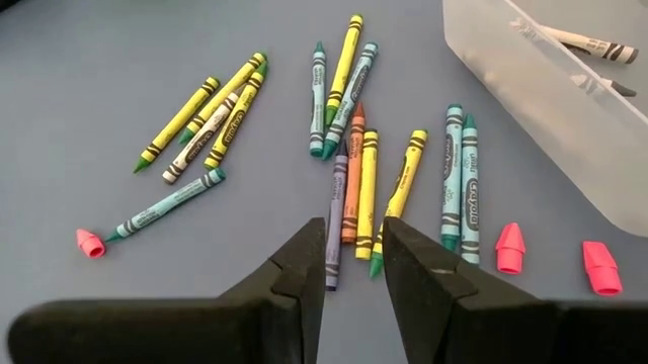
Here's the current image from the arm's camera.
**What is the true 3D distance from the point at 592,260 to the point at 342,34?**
0.206 metres

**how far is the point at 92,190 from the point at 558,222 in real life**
0.302 metres

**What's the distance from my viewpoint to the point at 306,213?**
0.200 metres

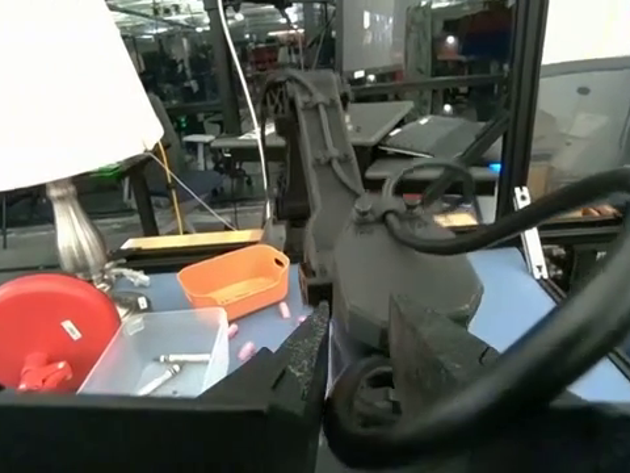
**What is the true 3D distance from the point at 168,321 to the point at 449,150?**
0.826 metres

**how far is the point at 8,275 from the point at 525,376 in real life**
3.566 metres

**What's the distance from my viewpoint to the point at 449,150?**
1.077 metres

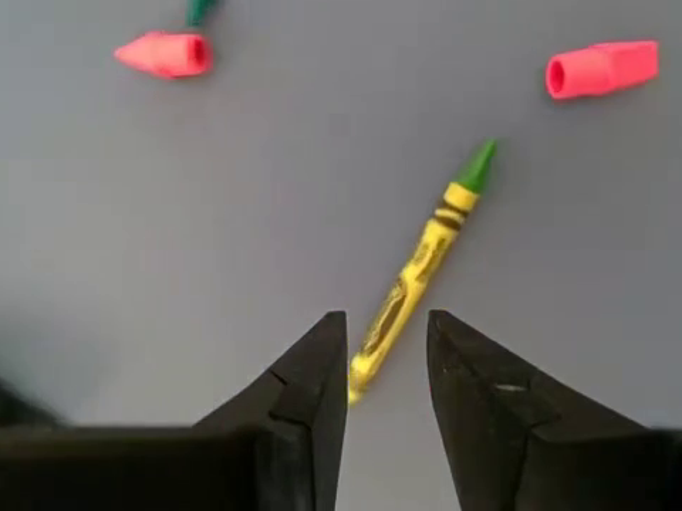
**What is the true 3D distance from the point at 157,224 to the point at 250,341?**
0.052 metres

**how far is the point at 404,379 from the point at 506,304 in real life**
0.042 metres

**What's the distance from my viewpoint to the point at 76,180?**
0.163 metres

